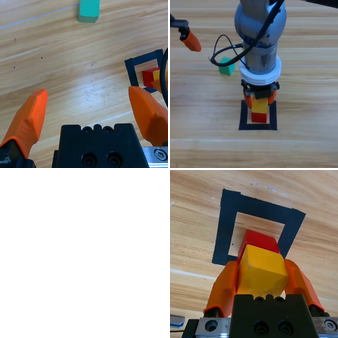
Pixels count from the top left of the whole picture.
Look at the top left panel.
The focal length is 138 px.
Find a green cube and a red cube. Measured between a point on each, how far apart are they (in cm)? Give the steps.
Green cube: pixel (89, 10), depth ≈ 27.7 cm
Red cube: pixel (150, 78), depth ≈ 31.8 cm
Difference across the image ≈ 19.7 cm
Depth difference = 31.8 - 27.7 = 4.1 cm
Straight-line distance = √(difference across the image² + depth difference²) = √(19.7² + 4.1²) = 20.1 cm
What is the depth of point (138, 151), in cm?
6.2
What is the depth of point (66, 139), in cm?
7.0
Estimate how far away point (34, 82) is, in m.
0.326
